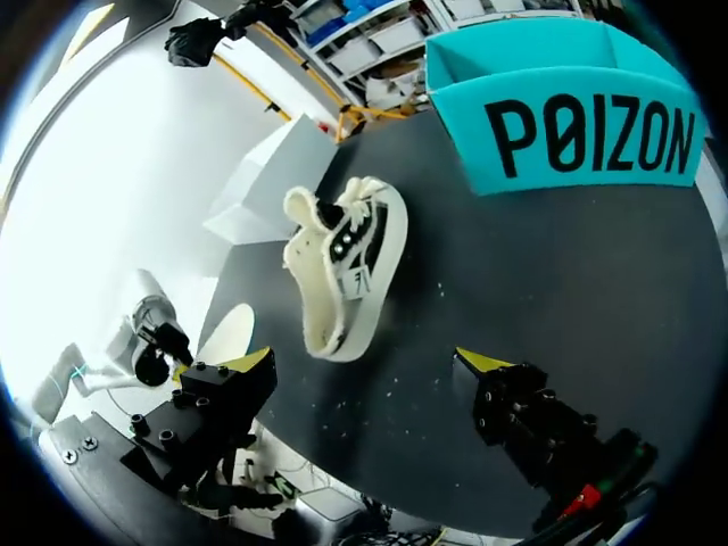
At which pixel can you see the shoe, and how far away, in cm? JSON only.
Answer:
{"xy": [342, 261], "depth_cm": 25.3}

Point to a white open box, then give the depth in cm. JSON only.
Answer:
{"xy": [273, 171], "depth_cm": 44.7}

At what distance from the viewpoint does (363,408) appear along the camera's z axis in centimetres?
24.5

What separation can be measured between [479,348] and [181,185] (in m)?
1.79

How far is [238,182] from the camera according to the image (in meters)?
0.70

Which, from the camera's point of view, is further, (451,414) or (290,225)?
(290,225)

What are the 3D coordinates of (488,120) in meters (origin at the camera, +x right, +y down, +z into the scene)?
(0.118, -0.144, 0.175)

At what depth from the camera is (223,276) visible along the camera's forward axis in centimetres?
68.6

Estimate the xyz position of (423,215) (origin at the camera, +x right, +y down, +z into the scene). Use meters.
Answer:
(0.081, -0.075, 0.320)

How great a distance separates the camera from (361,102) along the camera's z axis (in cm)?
210.6

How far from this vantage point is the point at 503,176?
0.23m

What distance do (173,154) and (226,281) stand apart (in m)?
1.29

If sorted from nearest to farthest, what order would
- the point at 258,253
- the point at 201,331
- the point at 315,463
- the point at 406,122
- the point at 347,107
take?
the point at 315,463
the point at 406,122
the point at 258,253
the point at 201,331
the point at 347,107

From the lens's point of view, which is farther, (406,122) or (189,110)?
(189,110)

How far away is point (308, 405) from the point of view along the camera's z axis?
0.29m

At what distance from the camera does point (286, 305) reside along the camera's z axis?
0.41 meters

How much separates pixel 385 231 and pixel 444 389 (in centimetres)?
19.6

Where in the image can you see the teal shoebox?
(569, 126)

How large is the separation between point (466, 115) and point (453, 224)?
0.457 ft

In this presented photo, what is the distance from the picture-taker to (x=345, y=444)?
0.766 feet
